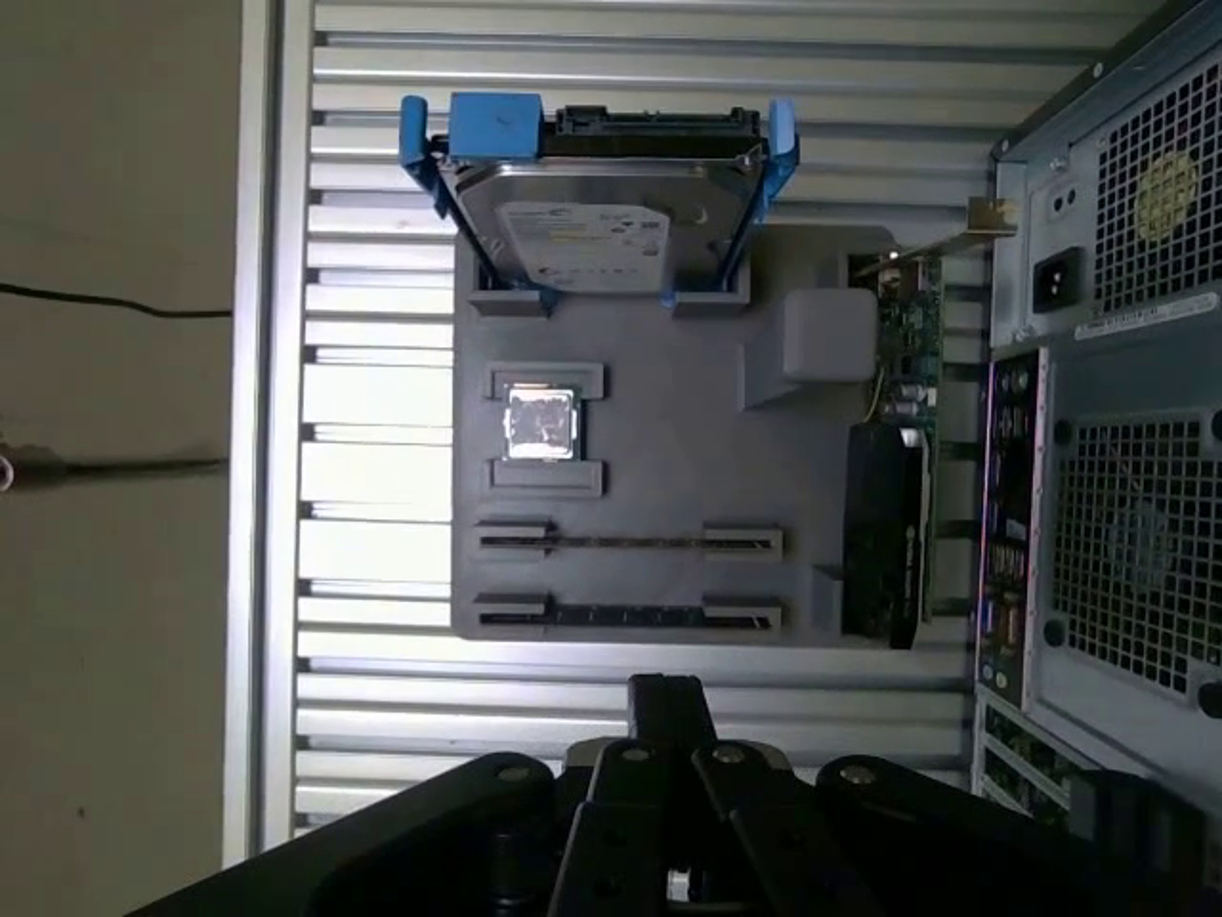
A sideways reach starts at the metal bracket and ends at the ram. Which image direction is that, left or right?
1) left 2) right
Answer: 1) left
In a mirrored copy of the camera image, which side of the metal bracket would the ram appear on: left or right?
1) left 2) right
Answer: 2) right
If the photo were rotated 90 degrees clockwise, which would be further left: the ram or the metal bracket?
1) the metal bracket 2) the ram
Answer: 2) the ram
